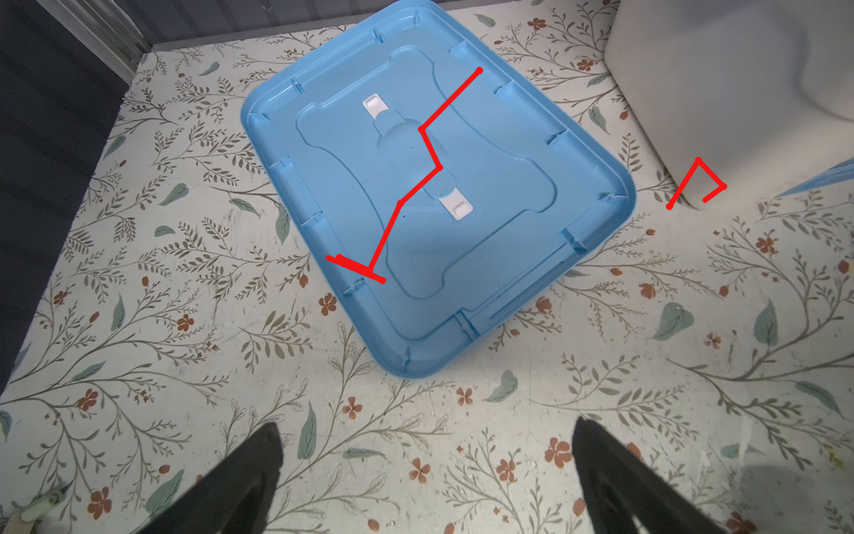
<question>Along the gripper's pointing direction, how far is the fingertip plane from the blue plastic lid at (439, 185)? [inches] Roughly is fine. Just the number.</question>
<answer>8</answer>
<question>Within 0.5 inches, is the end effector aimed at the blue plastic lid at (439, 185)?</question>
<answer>No</answer>
